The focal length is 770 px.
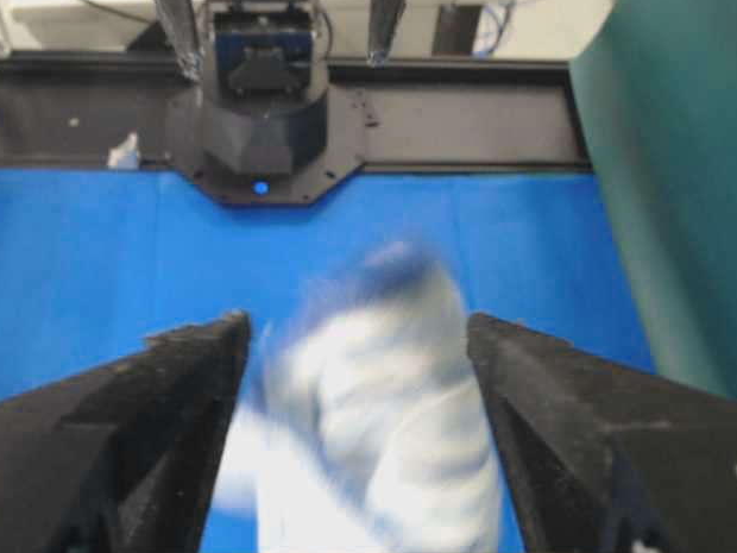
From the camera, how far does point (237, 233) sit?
2.178ft

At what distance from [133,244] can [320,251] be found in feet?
0.518

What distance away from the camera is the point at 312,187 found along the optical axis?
26.57 inches

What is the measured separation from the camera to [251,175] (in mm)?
671

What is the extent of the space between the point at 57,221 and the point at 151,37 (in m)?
0.251

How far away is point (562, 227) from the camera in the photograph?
712mm

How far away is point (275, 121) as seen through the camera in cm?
62.7

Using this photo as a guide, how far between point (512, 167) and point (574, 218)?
0.076 metres

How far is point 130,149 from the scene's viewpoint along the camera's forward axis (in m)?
0.693

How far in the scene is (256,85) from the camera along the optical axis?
625 mm

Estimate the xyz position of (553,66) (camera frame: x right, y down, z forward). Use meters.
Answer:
(0.191, -0.217, 0.802)

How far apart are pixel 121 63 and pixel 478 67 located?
35.5 cm

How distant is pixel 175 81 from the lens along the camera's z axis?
2.477 ft

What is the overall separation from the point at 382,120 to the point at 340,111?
0.048 meters

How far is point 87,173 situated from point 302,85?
0.707 ft

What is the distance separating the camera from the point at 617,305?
0.666m

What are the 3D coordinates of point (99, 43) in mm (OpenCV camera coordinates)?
(-328, -284, 942)

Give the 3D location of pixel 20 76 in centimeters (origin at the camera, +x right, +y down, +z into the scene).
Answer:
(-33.9, -19.5, 75.2)
